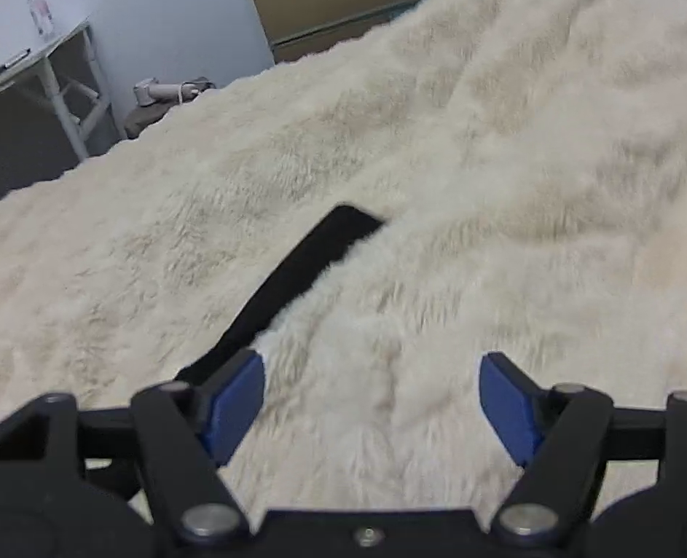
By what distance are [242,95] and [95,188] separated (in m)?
0.271

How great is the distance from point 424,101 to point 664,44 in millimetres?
263

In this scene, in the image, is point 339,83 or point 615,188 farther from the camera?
point 339,83

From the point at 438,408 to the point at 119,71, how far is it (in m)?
1.626

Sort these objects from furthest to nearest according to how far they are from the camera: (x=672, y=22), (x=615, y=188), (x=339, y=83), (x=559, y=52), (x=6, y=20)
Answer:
(x=6, y=20) > (x=339, y=83) > (x=559, y=52) > (x=672, y=22) > (x=615, y=188)

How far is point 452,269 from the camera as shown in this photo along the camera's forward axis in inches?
11.72

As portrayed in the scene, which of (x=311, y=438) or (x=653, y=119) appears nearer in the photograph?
(x=311, y=438)

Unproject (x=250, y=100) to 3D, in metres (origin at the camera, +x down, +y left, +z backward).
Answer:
(-0.264, 0.140, -0.768)

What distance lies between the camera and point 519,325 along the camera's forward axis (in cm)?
25.5

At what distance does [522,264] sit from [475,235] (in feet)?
0.120

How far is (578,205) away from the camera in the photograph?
0.304 metres

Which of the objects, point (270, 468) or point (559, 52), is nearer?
point (270, 468)

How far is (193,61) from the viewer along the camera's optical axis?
1.531m

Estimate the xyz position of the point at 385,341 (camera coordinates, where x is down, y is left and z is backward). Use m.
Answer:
(0.031, -0.021, -0.268)

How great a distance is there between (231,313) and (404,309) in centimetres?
17.6

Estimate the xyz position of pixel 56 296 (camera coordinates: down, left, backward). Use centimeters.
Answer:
(2.2, 29.1, -49.6)

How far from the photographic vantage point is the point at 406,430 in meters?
0.234

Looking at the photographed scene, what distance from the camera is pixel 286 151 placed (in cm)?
54.0

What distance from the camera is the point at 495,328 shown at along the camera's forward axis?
0.258m

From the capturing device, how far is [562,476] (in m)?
0.062

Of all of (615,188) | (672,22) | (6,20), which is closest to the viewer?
(615,188)

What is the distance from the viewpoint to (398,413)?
9.51 inches

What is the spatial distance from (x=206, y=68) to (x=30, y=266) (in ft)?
3.693
